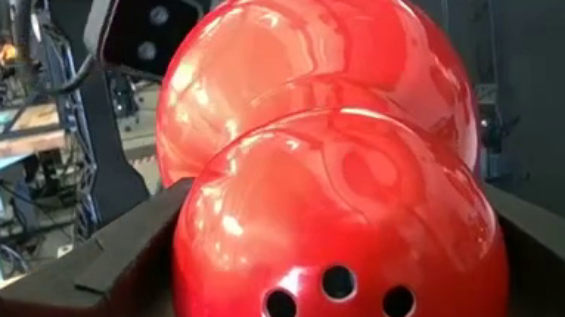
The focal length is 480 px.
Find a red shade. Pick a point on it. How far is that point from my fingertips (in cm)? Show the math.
Where the fingertips would meet: at (333, 199), depth ≈ 11.0 cm
Red shade: at (342, 282), depth ≈ 6.6 cm
Ahead = object depth − fingertip depth = 6.6 − 11.0 = -4.4 cm
Right of the fingertips ≈ -0.3 cm
Down from the fingertips ≈ 0.4 cm
Straight-line distance = √(ahead² + right² + down²) = √((-4.4)² + (-0.3)² + 0.4²) = 4.4 cm
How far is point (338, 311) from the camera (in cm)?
6.4
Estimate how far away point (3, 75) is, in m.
2.734
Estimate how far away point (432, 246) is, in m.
0.067
